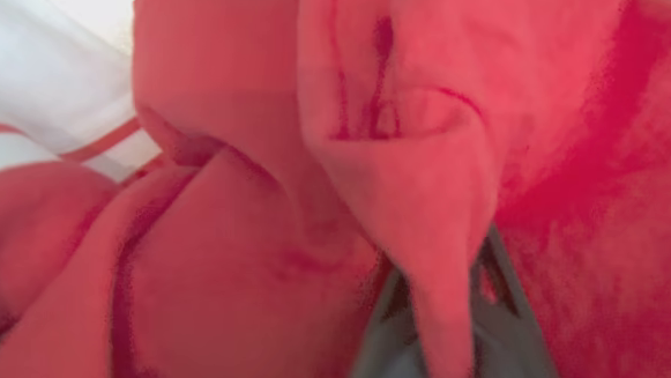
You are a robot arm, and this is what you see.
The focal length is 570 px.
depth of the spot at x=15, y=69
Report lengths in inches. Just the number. 6.2
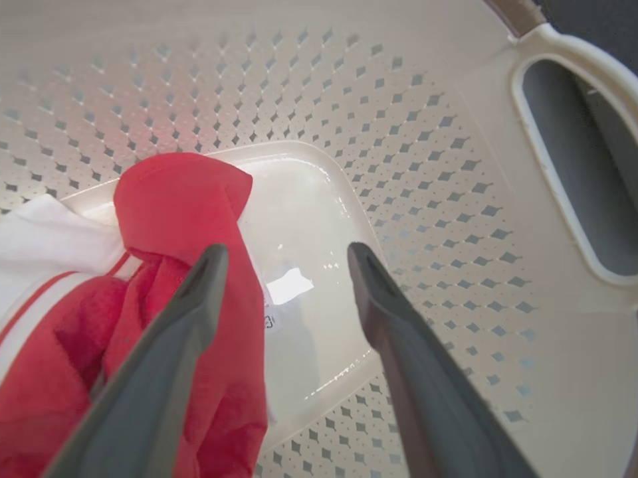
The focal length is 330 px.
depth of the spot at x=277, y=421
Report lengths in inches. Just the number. 8.0
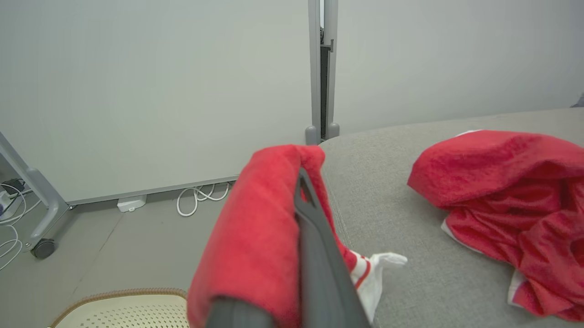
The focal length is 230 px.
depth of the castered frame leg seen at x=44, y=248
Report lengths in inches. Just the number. 26.9
